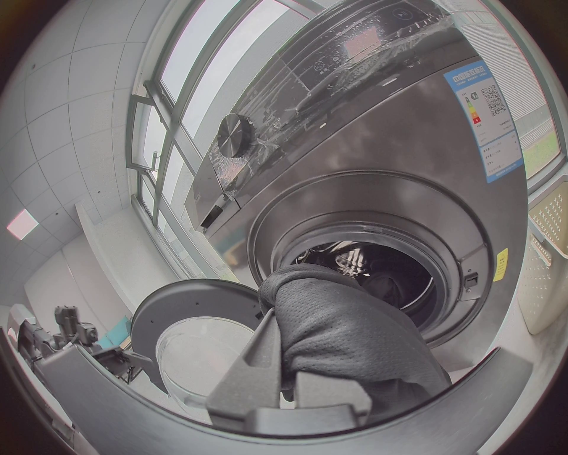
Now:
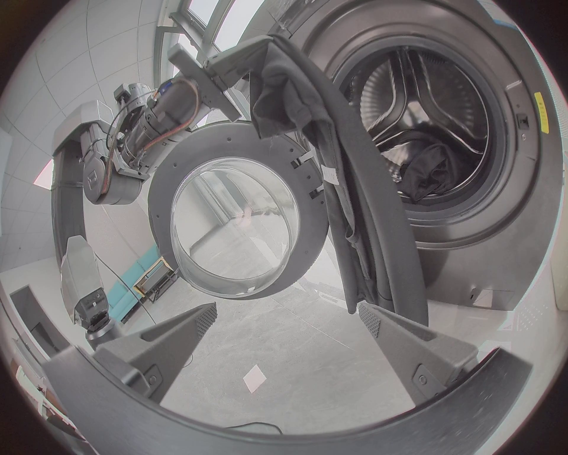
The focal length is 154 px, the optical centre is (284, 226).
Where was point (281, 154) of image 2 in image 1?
[245, 310]
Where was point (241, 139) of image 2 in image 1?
[208, 303]
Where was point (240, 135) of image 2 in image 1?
[207, 300]
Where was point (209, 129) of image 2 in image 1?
[177, 293]
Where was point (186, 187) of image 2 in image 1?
[166, 340]
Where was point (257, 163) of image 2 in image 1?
[226, 320]
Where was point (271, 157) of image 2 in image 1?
[237, 314]
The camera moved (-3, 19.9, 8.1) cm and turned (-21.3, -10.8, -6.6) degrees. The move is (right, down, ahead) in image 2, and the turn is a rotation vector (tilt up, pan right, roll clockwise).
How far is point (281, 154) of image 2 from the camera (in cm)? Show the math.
Same point in image 1: (245, 310)
Lens distortion: too large to triangulate
Depth ≈ 29.4 cm
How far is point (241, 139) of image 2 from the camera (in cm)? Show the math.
Same point in image 1: (208, 303)
Lens distortion: too large to triangulate
Depth ≈ 27.3 cm
